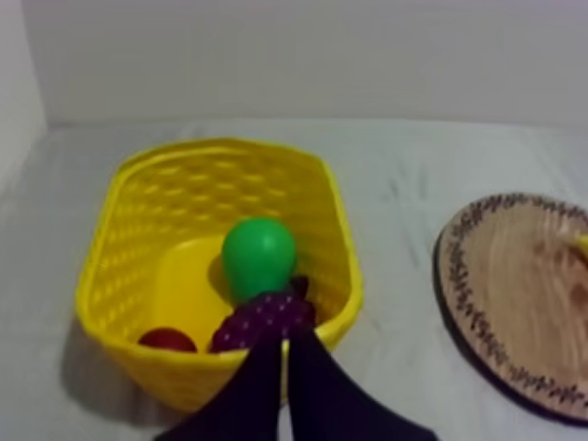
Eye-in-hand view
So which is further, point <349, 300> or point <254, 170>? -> Point <254, 170>
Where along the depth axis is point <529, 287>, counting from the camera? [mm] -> Roughly 432 mm
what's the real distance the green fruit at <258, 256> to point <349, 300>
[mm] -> Roughly 116 mm
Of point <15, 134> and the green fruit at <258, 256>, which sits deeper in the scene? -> Point <15, 134>
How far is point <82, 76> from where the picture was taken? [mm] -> Roughly 649 mm
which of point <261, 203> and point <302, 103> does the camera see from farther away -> Point <302, 103>
